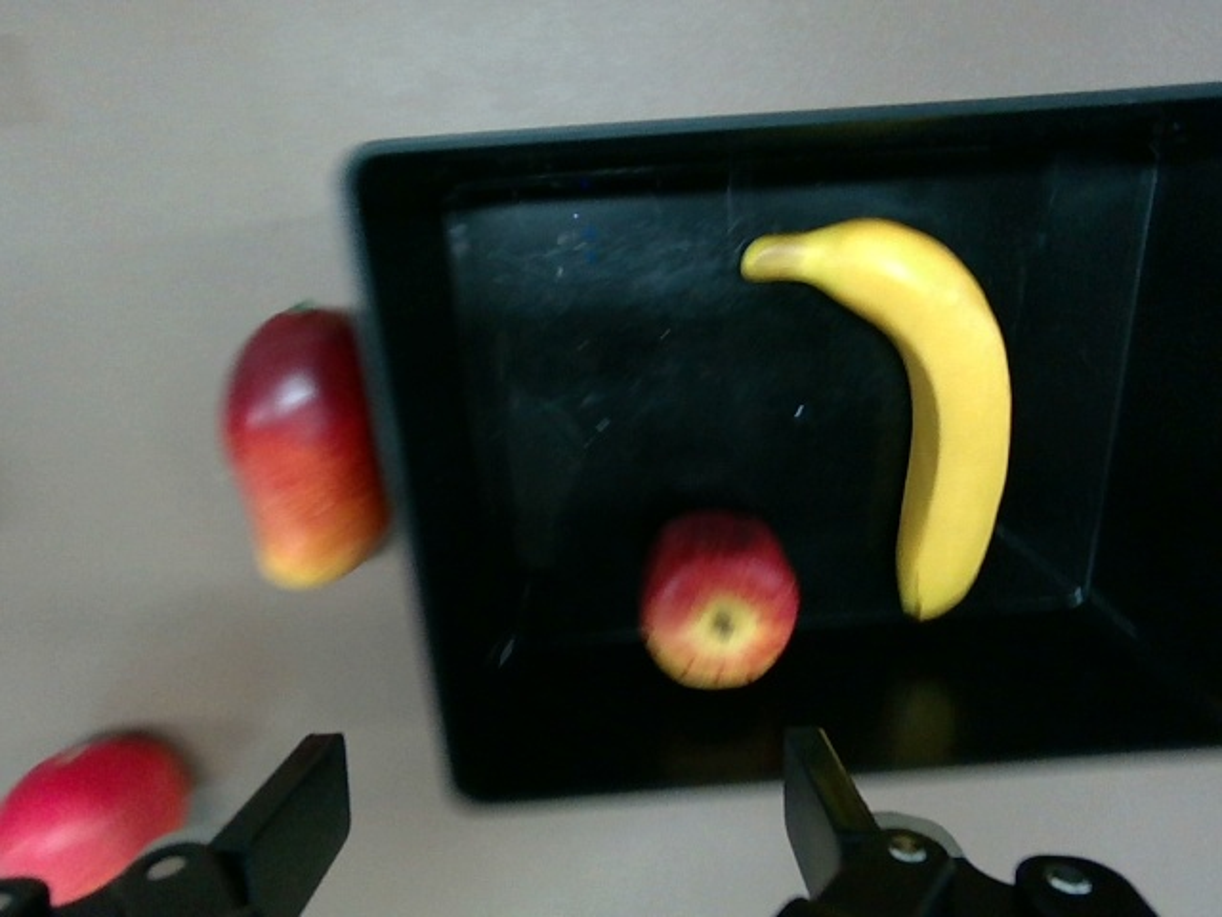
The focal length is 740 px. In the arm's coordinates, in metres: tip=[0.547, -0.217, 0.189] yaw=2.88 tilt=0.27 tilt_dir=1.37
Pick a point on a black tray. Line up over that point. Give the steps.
Black tray: pixel (583, 373)
Going straight down, the gripper lands at: (586, 453)
Error right in the picture ≈ -0.001 m
Error up in the picture ≈ 0.038 m
Picture right, in the arm's axes = (cos(yaw), sin(yaw)) = (cos(2.88), sin(2.88)) = (-0.966, 0.259)
Picture up, in the arm's axes = (-sin(yaw), cos(yaw)) = (-0.259, -0.966)
Move = error right × picture right + error up × picture up = -0.001 × (-0.966, 0.259) + 0.038 × (-0.259, -0.966) = (-0.009, -0.037) m
Target = tip + move = (0.547, -0.217) + (-0.009, -0.037) = (0.538, -0.254) m
Length of the move = √((-0.009)² + (-0.037)²) = 0.038 m
Lined up to begin with (within 0.02 m)? 0.038 ≥ 0.02, so no
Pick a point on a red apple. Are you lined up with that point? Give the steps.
Red apple: pixel (718, 600)
Going straight down, the gripper lands at: (586, 453)
Error right in the picture ≈ 0.054 m
Error up in the picture ≈ -0.042 m
Picture right, in the arm's axes = (cos(yaw), sin(yaw)) = (cos(2.88), sin(2.88)) = (-0.966, 0.259)
Picture up, in the arm's axes = (-sin(yaw), cos(yaw)) = (-0.259, -0.966)
Move = error right × picture right + error up × picture up = 0.054 × (-0.966, 0.259) + (-0.042) × (-0.259, -0.966) = (-0.041, 0.055) m
Target = tip + move = (0.547, -0.217) + (-0.041, 0.055) = (0.506, -0.162) m
Length of the move = √((-0.041)² + 0.055²) = 0.069 m
Lined up (within 0.02 m)? 0.069 ≥ 0.02, so no
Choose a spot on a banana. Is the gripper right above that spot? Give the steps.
Banana: pixel (892, 276)
Going straight down, the gripper lands at: (586, 453)
Error right in the picture ≈ 0.123 m
Error up in the picture ≈ 0.083 m
Picture right, in the arm's axes = (cos(yaw), sin(yaw)) = (cos(2.88), sin(2.88)) = (-0.966, 0.259)
Picture up, in the arm's axes = (-sin(yaw), cos(yaw)) = (-0.259, -0.966)
Move = error right × picture right + error up × picture up = 0.123 × (-0.966, 0.259) + 0.083 × (-0.259, -0.966) = (-0.140, -0.048) m
Target = tip + move = (0.547, -0.217) + (-0.140, -0.048) = (0.407, -0.265) m
Length of the move = √((-0.140)² + (-0.048)²) = 0.148 m
Lined up (within 0.02 m)? 0.148 ≥ 0.02, so no
